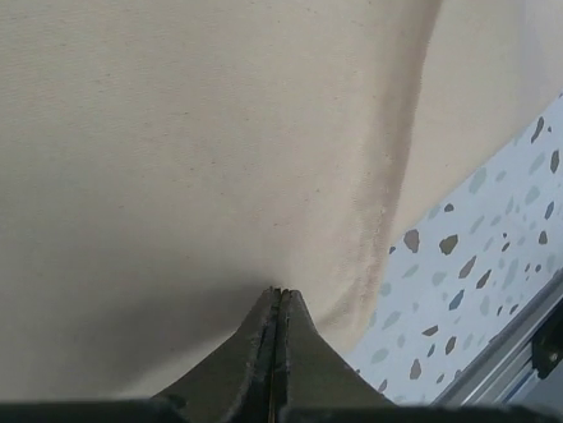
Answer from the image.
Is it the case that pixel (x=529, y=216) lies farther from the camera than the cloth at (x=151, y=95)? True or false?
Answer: True.
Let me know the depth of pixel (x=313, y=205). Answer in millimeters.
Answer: 178 mm.
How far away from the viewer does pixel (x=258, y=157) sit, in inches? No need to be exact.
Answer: 6 in.
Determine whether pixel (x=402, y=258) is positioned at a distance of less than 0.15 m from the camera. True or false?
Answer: False.
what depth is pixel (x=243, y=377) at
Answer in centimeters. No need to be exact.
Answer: 8 cm.
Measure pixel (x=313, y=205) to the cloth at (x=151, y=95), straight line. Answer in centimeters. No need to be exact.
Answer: 7 cm.
